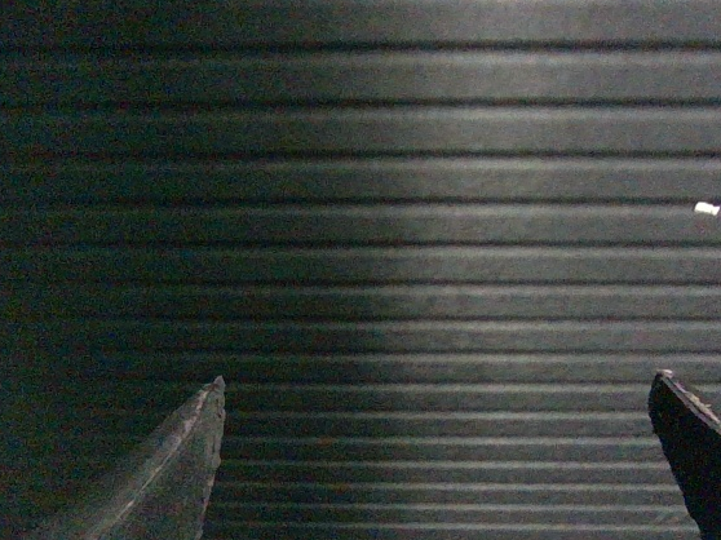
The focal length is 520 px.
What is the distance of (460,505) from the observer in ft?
1.22

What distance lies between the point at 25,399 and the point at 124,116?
0.20 m

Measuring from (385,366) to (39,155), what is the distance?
213mm

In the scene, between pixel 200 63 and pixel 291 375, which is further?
pixel 291 375

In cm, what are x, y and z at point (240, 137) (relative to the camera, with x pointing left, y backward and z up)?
(5.6, -25.1, 6.3)

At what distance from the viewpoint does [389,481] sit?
0.36 metres

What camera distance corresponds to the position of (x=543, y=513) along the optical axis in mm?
374

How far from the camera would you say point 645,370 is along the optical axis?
0.31 metres

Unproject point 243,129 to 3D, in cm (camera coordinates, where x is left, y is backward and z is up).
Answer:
(5.5, -24.9, 6.6)

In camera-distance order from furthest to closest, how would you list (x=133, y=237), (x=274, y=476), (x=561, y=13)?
(x=274, y=476), (x=133, y=237), (x=561, y=13)

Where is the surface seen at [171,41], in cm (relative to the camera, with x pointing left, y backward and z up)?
(8.3, -23.3, 10.1)

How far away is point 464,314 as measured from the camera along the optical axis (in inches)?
11.63

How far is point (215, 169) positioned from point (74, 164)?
70 mm

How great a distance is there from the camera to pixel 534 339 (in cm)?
30.1

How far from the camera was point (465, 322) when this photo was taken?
11.73 inches

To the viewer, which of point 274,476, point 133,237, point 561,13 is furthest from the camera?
point 274,476

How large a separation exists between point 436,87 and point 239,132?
94 mm

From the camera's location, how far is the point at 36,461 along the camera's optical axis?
34.7 cm

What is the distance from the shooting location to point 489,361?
1.009ft

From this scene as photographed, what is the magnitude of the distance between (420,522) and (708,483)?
34.2 centimetres

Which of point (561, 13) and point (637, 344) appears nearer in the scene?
point (561, 13)

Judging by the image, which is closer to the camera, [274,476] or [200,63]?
[200,63]

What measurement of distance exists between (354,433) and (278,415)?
5.1 cm
